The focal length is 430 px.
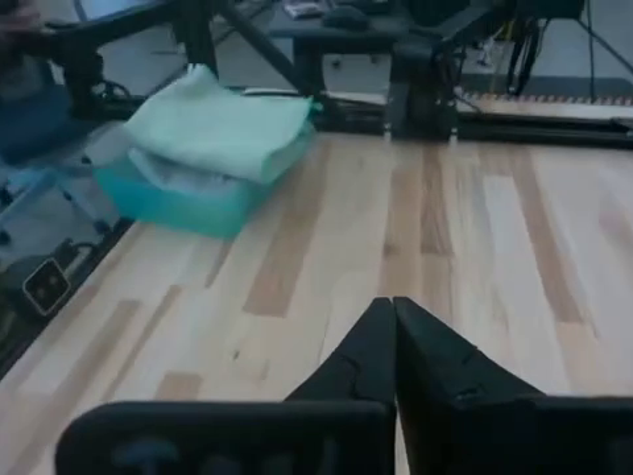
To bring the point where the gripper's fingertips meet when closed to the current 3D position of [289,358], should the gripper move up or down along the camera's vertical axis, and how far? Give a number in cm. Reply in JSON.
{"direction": "down", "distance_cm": 9.1}

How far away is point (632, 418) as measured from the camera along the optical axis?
1.29 inches

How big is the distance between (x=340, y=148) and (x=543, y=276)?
370mm

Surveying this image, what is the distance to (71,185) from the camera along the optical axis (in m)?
1.949

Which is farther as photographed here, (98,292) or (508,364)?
(98,292)

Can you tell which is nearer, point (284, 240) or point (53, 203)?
point (284, 240)

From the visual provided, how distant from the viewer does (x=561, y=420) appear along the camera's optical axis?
3.4 cm

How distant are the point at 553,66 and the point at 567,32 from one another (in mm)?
978

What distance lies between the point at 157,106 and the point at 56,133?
1.450 meters

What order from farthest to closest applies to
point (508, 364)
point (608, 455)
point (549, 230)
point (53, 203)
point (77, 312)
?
point (53, 203) > point (549, 230) > point (77, 312) > point (508, 364) > point (608, 455)

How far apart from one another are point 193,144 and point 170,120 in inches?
2.28

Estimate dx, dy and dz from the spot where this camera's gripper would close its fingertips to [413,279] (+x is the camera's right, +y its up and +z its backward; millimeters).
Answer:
(87, -26, -352)

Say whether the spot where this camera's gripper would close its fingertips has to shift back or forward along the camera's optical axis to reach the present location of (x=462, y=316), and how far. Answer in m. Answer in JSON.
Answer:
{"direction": "forward", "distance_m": 0.309}

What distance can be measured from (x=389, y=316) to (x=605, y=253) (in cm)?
49.8

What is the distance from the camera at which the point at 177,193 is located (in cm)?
50.2

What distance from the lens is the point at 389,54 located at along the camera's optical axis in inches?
38.47

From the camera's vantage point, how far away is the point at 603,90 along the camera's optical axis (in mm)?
2923

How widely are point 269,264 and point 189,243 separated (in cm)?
10.9

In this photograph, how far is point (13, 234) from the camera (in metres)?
1.917

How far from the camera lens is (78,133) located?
1805 mm

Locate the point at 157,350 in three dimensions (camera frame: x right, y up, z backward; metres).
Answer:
(-0.148, -0.106, -0.409)

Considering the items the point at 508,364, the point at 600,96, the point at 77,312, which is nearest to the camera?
the point at 508,364

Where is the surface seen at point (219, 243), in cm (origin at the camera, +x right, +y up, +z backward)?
(-11.6, -0.7, -52.5)

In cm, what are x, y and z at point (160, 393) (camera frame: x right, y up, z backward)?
(-13.3, -13.4, -37.4)

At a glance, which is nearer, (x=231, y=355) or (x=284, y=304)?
(x=231, y=355)

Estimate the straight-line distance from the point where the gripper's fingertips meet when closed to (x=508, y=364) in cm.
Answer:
32.0

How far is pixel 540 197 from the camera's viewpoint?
1.846 feet
